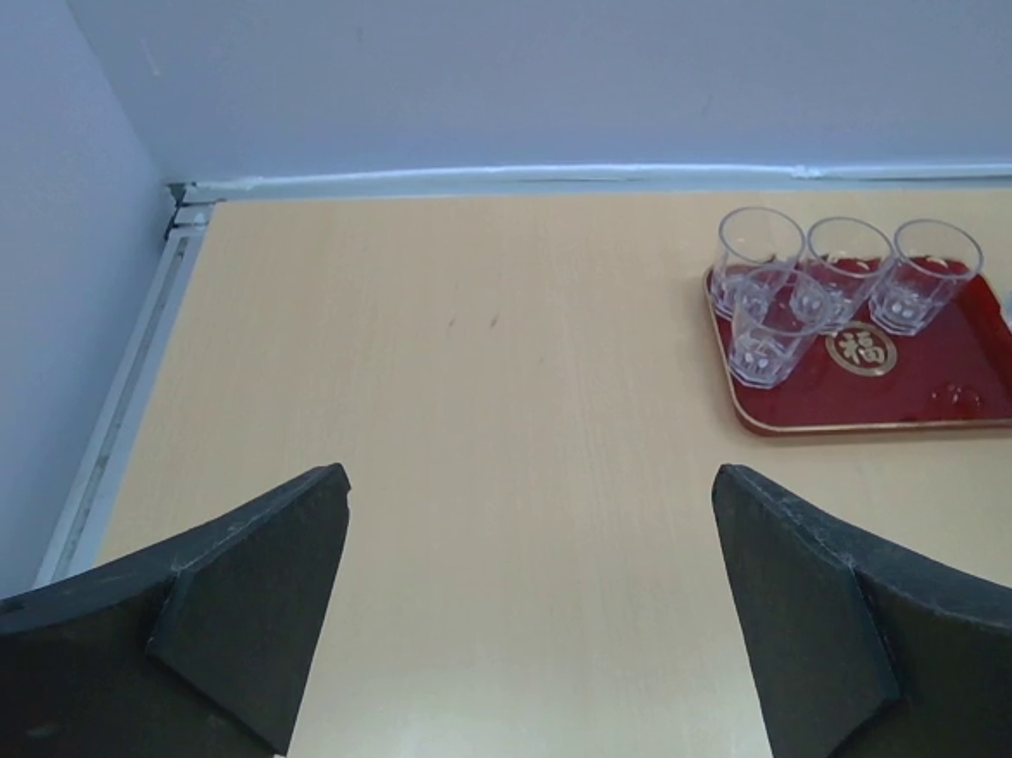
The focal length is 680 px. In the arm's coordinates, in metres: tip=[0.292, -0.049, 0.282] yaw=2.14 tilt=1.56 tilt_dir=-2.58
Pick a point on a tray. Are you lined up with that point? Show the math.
Tray: at (881, 423)
Spot straight below the gripper: (535, 745)
Gap right in the image ~ 0.242 m
Gap up in the image ~ 0.202 m
Image right, in the arm's axes = (cos(yaw), sin(yaw)) = (cos(2.14), sin(2.14)) = (-0.539, 0.842)
Image up, in the arm's axes = (-sin(yaw), cos(yaw)) = (-0.842, -0.539)
Move = gap right * image right + gap up * image up = 0.242 * (-0.539, 0.842) + 0.202 * (-0.842, -0.539) = (-0.301, 0.095) m
New position = tip + move = (0.292, -0.049) + (-0.301, 0.095) = (-0.009, 0.046) m
Length of the move = sqrt((-0.301)**2 + 0.095**2) = 0.316 m
Lined up (within 0.02 m)? 0.316 >= 0.02, so no
